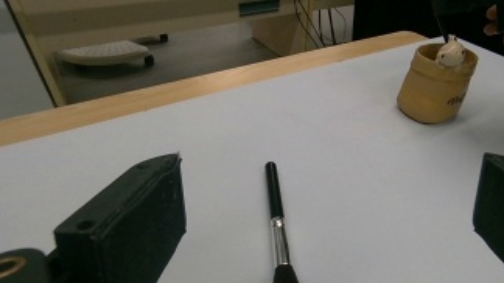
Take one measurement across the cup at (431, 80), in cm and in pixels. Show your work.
Real size ≈ 7.4 cm
Endpoints: (408, 72), (466, 94)
Size in the image = √((466 − 408)² + (94 − 72)²) = 62 px
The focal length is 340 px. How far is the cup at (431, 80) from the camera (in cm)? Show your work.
Distance = focal length × real size ÷ size in the image = 340 × 7.4 ÷ 62 = 40.6 cm
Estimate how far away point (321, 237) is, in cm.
27.9
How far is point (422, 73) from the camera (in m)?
0.394
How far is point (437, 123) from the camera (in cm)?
42.2
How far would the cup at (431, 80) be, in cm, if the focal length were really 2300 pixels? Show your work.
Distance = focal length × real size ÷ size in the image = 2300 × 7.4 ÷ 62 = 274.5 cm
